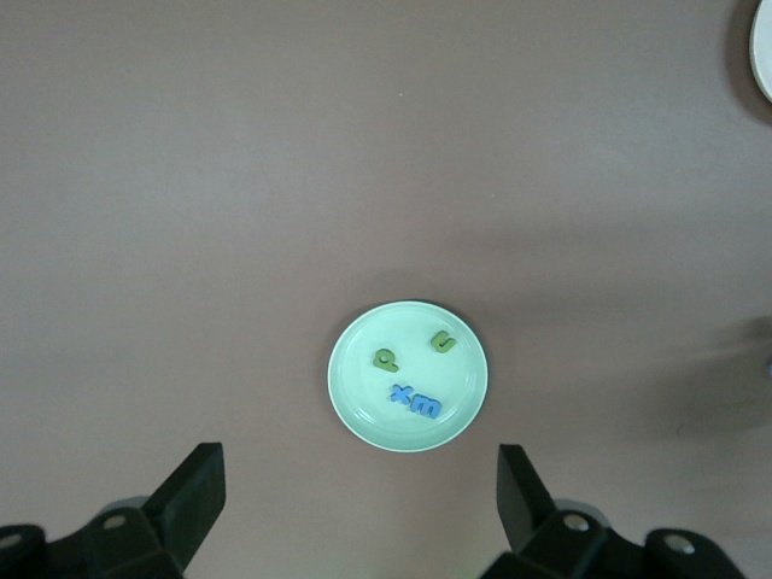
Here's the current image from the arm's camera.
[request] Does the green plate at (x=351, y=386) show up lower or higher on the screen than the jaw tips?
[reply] higher
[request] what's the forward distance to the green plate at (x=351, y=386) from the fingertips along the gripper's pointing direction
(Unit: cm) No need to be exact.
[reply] 44
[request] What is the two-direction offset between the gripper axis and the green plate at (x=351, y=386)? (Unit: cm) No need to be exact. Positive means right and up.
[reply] -4, -10
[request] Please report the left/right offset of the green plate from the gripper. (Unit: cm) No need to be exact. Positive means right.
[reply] -4
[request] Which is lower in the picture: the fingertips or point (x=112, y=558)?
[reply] point (x=112, y=558)
